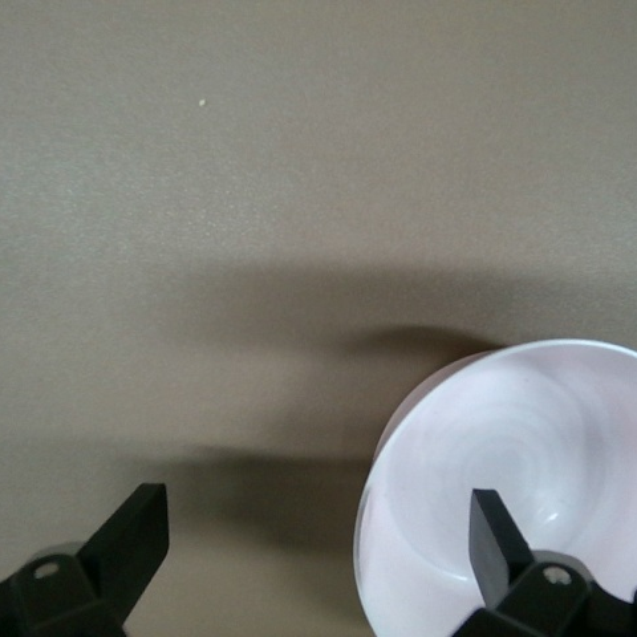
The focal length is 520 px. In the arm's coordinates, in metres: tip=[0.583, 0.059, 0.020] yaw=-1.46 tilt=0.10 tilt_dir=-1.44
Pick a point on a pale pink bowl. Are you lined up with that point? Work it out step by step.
Pale pink bowl: at (587, 450)
Where the gripper would land: (317, 486)
Offset right in the picture ≈ 0.105 m
Offset up in the picture ≈ 0.008 m
Picture right, in the arm's axes = (cos(yaw), sin(yaw)) = (cos(-1.46), sin(-1.46)) = (0.111, -0.994)
Picture up, in the arm's axes = (-sin(yaw), cos(yaw)) = (0.994, 0.111)
Move = offset right × picture right + offset up × picture up = 0.105 × (0.111, -0.994) + 0.008 × (0.994, 0.111) = (0.020, -0.103) m
New position = tip + move = (0.583, 0.059) + (0.020, -0.103) = (0.603, -0.044) m
Length of the move = √(0.020² + (-0.103)²) = 0.105 m
Lined up (within 0.02 m)? 0.105 ≥ 0.02, so no
